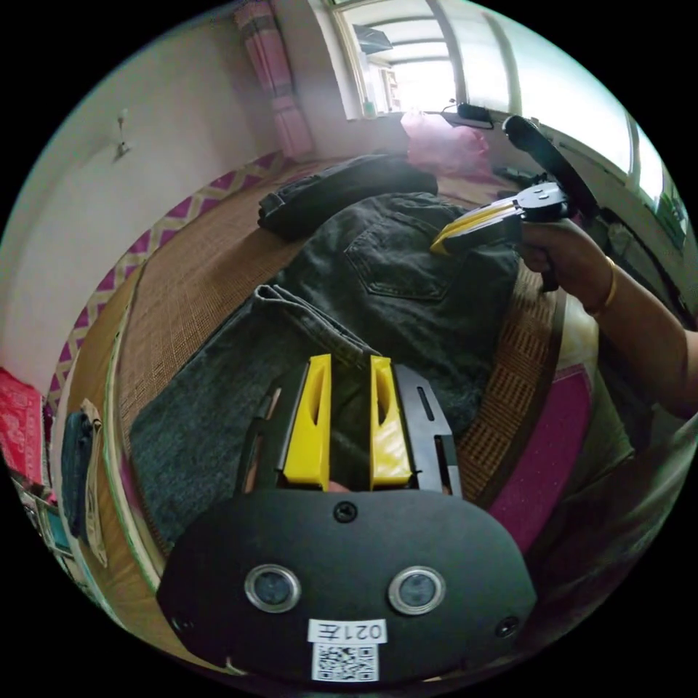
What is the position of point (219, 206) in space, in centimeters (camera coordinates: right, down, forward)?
(-89.0, -98.2, 98.9)

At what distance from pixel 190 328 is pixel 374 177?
515 mm

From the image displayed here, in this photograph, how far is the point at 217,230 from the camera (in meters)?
0.65

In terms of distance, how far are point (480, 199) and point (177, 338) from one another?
0.82 meters

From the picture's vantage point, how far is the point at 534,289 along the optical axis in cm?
23.1

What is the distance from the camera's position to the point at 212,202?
1109 millimetres

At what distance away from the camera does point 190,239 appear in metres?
0.72

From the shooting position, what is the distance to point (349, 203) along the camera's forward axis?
0.37m

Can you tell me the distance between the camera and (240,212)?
710mm

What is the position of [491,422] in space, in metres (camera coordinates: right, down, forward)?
(0.133, 0.065, 0.167)

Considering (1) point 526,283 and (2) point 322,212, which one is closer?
(1) point 526,283

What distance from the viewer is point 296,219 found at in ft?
1.25

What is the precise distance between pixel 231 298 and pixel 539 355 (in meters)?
0.49

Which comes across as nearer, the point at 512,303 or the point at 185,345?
the point at 512,303

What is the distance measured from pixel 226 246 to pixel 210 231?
0.35 meters

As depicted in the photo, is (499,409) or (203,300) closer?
(499,409)

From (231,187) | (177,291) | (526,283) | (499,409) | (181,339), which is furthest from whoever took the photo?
(231,187)

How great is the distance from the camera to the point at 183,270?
0.51 metres

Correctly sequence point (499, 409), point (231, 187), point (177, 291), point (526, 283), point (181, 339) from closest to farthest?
point (499, 409) → point (526, 283) → point (181, 339) → point (177, 291) → point (231, 187)

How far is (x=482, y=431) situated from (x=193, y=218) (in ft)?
6.47

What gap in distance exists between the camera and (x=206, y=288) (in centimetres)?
39.9

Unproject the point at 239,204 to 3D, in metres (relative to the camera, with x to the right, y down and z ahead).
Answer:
(-0.608, -0.797, 0.828)

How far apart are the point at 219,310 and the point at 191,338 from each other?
0.08m
